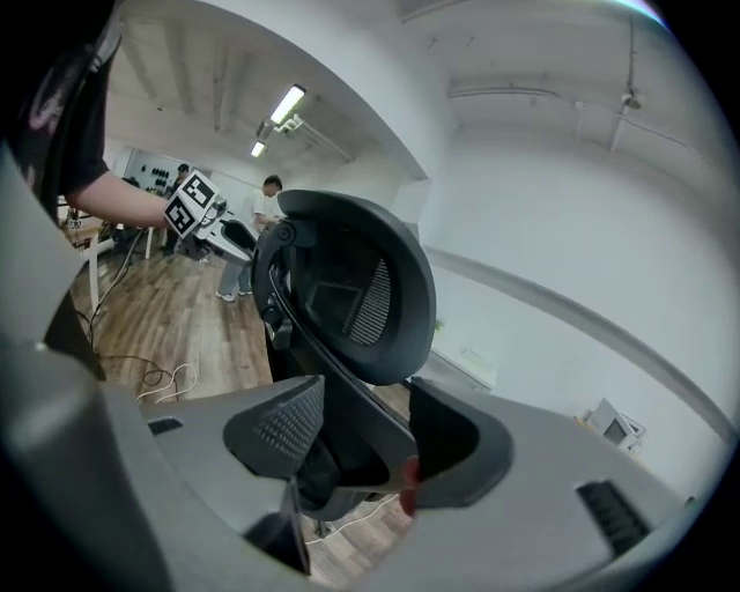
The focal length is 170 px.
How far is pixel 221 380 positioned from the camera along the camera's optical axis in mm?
967

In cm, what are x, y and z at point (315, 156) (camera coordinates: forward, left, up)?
(371.3, 142.2, 354.4)

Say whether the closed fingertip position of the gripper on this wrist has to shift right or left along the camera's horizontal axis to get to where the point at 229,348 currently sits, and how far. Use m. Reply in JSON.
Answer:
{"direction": "left", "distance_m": 1.267}

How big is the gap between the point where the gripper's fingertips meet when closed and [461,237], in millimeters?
1814

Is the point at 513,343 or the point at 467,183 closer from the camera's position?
the point at 513,343

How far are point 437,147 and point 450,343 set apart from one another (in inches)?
84.44

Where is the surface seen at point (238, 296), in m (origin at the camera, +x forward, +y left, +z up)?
(2.248, 1.960, -0.039)

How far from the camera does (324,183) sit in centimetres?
348.8

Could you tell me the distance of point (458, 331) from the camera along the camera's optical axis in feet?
5.302

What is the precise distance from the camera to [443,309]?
68.65 inches

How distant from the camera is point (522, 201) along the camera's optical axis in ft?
3.910

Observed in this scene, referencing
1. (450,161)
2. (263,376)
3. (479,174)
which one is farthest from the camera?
(450,161)

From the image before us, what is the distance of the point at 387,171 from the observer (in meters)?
2.344

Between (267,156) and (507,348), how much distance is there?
22.817 ft

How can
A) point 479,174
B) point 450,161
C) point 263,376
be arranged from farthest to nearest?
point 450,161 → point 479,174 → point 263,376

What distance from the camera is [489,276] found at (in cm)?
149.0

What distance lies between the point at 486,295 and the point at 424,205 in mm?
1084

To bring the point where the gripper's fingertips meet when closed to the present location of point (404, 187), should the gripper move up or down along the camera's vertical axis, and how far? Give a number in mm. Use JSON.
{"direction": "up", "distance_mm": 1278}

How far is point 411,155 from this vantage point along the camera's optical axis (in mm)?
1395

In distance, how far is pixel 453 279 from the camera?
1.714m

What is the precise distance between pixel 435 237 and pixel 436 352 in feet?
3.763

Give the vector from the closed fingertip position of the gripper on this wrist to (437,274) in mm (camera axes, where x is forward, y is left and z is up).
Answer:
(1724, -743, 265)

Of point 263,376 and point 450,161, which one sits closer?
point 263,376

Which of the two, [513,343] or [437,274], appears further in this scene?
[437,274]

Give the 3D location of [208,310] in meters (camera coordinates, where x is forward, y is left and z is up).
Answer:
(1.594, 1.872, -0.191)

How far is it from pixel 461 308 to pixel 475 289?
22.9 cm

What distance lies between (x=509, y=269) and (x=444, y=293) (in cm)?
67.5
